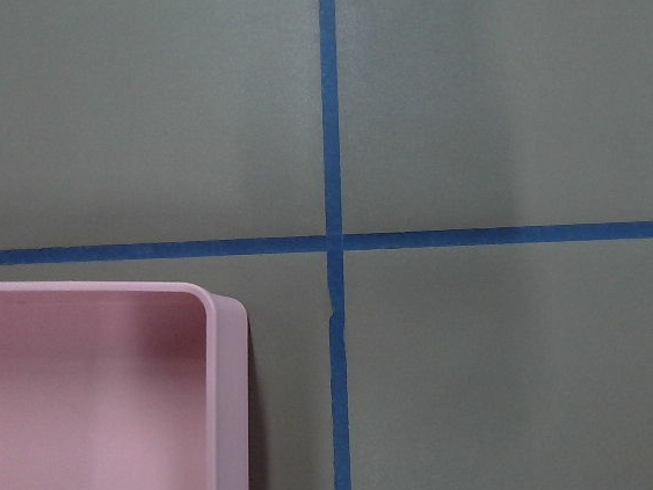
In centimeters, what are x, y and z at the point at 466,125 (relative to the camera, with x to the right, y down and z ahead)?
(8.7, -7.4, 33.2)

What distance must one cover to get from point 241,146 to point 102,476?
0.735 ft

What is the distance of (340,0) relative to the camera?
34.3 centimetres

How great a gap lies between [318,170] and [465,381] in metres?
0.158

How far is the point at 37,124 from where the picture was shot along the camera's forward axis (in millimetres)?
353

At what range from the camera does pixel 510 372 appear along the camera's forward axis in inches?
12.60

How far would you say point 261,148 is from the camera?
13.42 inches

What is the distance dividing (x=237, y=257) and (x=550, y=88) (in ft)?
0.722

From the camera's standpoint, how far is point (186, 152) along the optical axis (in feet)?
1.130

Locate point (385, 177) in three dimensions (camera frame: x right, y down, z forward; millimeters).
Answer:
(37, -42, 333)

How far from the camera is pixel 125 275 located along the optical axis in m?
0.342

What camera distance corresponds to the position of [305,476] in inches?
12.79

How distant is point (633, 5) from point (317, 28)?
0.642 feet

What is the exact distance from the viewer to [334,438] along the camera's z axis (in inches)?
12.80

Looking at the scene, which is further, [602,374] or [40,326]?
[40,326]

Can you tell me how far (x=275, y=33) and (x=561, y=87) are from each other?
0.597 ft

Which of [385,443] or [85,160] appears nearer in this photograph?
[385,443]

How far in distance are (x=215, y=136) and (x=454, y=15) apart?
0.168m

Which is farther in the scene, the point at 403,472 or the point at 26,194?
the point at 26,194

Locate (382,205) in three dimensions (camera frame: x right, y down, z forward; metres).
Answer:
(0.035, -0.024, 0.332)

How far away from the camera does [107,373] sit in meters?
0.337
